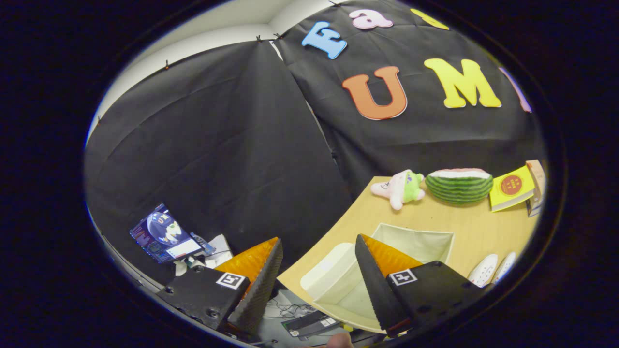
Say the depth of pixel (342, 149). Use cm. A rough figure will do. 95 cm
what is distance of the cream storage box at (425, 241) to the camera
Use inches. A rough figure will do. 10 in
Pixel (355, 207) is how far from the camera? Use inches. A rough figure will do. 29 in
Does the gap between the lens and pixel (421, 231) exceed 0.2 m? yes
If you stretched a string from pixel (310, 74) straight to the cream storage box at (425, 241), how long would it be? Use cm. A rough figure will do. 101 cm
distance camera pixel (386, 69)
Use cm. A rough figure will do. 49 cm
